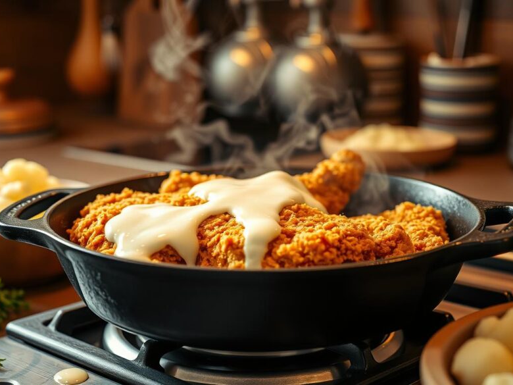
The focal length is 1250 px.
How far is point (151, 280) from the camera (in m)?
0.816
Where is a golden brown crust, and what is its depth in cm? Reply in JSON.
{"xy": [294, 224], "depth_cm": 87.9}
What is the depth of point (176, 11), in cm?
168.2
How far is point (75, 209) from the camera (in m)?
0.954
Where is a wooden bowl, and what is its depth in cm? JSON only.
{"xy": [395, 157], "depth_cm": 136.9}
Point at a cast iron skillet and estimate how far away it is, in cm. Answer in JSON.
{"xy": [268, 290], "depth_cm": 80.5}
